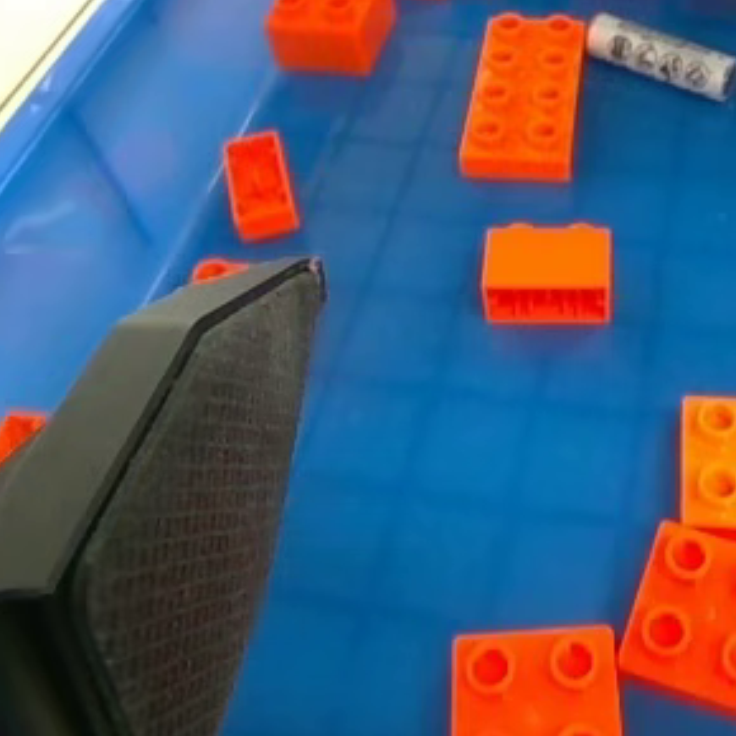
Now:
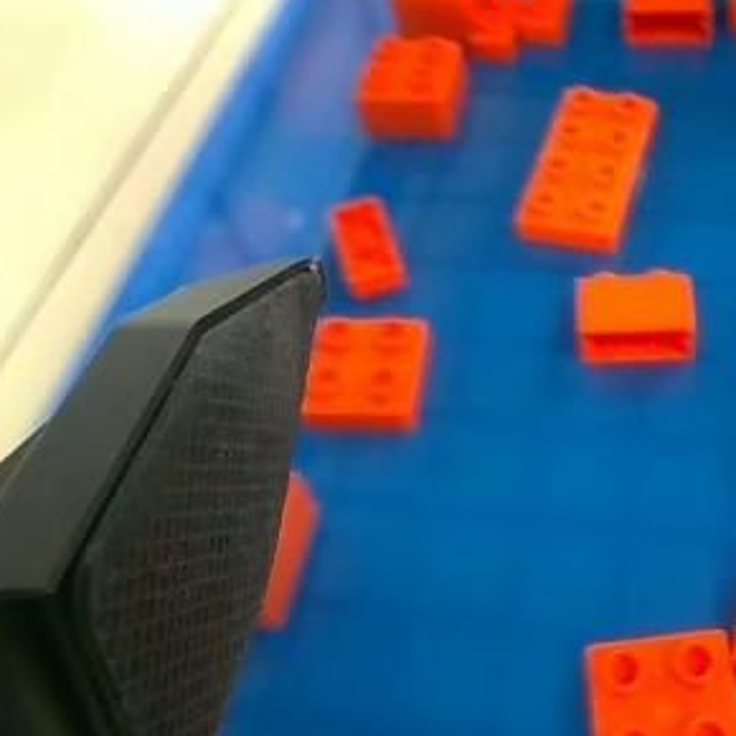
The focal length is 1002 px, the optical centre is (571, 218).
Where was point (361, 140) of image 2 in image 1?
[269, 72]
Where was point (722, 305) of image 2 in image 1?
[646, 265]
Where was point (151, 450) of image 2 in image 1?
on the gripper
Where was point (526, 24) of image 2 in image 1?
out of view
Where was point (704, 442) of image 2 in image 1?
[613, 416]
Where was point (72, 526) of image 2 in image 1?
on the gripper
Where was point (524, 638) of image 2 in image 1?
[390, 627]
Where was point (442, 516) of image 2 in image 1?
[314, 485]
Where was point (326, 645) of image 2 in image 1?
hidden
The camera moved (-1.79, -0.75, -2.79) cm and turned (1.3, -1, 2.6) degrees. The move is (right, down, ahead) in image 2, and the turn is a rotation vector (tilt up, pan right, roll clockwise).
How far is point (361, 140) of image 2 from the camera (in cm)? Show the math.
Same point in image 1: (269, 72)
Lens distortion: small
Without the rotation = (269, 72) rotated by (-1.3, 1, -2.6) degrees = (283, 109)
Shift in x = 283 - 361 = -78 px
Pixels from centre = 283 - 571 = -288 px
Depth = (focal length · move right - pixels from centre · move ahead) / shift = (1002 · (-1.79) - (-288) · (-2.79)) / (-78) = (-1793.58 - 803.52) / (-78) = -2597.1 / (-78) = 33.3 cm
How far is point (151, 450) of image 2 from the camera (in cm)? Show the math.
Same point in image 1: it moves with the camera, so can't triangulate
Depth ≈ 6.4 cm
